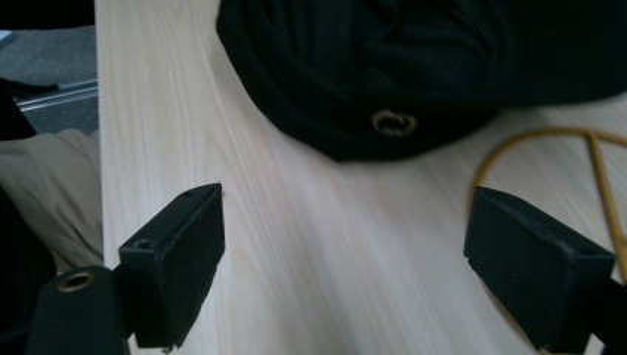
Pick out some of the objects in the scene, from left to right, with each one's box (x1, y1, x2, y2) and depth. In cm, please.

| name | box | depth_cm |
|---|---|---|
| black cap | [217, 0, 627, 160] | 20.4 |
| yellow cable | [469, 127, 627, 284] | 21.1 |

